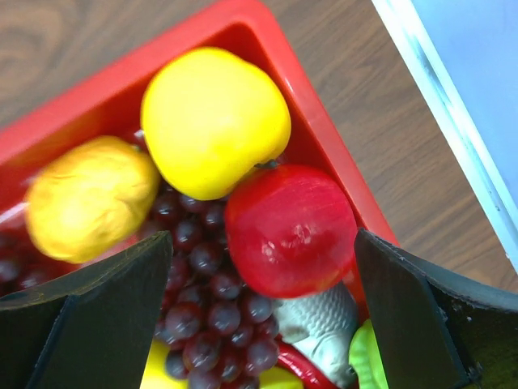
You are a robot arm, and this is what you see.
Horizontally, the red fruit located at x=290, y=224 is offset from the gripper to the right.
The distance from the fingertips to the yellow fruit located at x=214, y=115 is 0.06 m.
In the pointing direction, the distance still to close between the jaws and the red fruit located at x=290, y=224 is 0.01 m.
